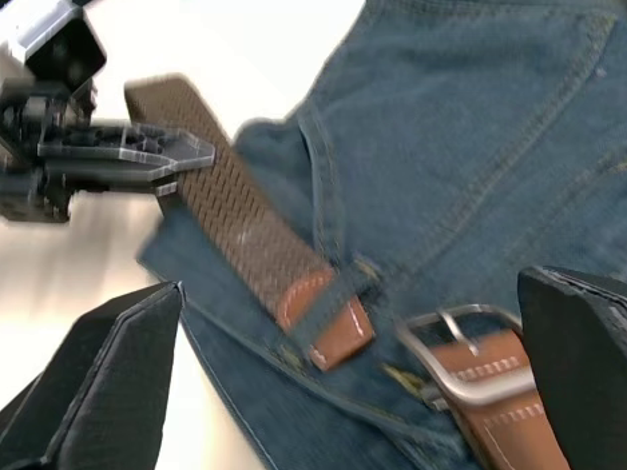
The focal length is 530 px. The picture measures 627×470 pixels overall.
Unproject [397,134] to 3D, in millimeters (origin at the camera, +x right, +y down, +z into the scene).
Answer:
(44, -52, 274)

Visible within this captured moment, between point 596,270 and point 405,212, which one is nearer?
point 596,270

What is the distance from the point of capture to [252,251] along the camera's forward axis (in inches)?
9.26

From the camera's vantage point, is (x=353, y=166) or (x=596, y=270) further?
(x=353, y=166)

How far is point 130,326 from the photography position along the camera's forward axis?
0.247 feet

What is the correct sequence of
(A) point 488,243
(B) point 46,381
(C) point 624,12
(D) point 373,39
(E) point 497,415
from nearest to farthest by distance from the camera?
(B) point 46,381, (E) point 497,415, (A) point 488,243, (C) point 624,12, (D) point 373,39

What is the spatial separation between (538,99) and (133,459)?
0.818 ft

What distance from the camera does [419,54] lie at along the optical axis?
312mm

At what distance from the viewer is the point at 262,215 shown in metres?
0.24

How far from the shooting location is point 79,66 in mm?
264

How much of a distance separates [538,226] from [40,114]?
221mm

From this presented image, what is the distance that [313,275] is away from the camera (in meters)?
0.22

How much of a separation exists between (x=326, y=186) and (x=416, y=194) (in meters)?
0.05

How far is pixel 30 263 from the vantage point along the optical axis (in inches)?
13.26

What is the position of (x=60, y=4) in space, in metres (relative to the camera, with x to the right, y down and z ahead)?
(-0.119, -0.109, 0.250)

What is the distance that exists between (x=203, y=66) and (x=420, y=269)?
0.30 metres

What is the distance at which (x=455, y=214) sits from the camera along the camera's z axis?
22.6cm

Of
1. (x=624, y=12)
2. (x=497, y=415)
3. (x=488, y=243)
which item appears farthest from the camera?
(x=624, y=12)

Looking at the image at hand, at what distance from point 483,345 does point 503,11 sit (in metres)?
0.22

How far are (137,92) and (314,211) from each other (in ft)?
0.39

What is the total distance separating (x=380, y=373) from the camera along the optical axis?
18.6cm

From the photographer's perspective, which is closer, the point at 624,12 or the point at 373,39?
the point at 624,12

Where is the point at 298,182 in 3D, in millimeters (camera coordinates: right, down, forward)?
(-7, -27, 274)
